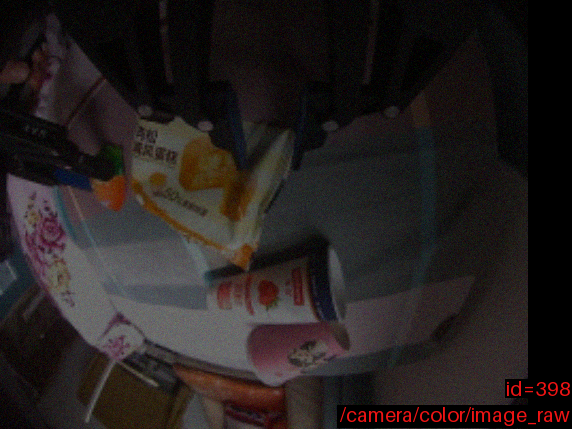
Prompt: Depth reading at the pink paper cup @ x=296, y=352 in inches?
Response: 5.8

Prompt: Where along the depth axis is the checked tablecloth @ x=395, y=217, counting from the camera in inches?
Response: 5.2

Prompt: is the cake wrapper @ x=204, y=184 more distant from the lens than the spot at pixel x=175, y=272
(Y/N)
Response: N

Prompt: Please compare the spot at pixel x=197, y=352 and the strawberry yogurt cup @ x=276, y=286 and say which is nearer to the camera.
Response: strawberry yogurt cup @ x=276, y=286

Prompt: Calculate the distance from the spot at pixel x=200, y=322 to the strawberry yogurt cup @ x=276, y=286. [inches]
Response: 7.2

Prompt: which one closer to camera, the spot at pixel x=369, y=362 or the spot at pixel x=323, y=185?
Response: spot at pixel x=323, y=185

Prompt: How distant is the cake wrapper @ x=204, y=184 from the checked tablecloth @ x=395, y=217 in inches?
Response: 5.6

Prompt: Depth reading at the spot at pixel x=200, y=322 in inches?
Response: 9.6

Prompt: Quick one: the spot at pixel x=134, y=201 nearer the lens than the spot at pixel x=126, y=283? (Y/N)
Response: Y

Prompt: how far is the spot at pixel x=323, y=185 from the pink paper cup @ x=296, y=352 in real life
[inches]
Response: 5.6

